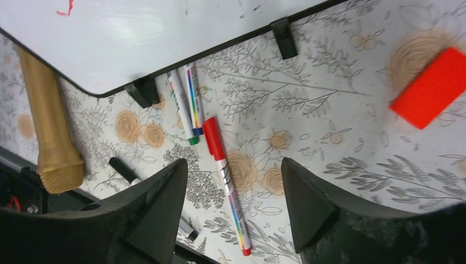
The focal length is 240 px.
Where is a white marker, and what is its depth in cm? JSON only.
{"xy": [189, 68], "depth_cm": 22.9}
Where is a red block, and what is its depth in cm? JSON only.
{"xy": [437, 86], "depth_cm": 15.5}
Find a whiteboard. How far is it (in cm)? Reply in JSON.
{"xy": [120, 38], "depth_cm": 20.3}
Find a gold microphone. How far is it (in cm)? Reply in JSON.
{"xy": [60, 166], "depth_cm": 28.8}
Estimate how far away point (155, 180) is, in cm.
10.4
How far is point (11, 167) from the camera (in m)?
0.396
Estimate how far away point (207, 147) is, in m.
0.239
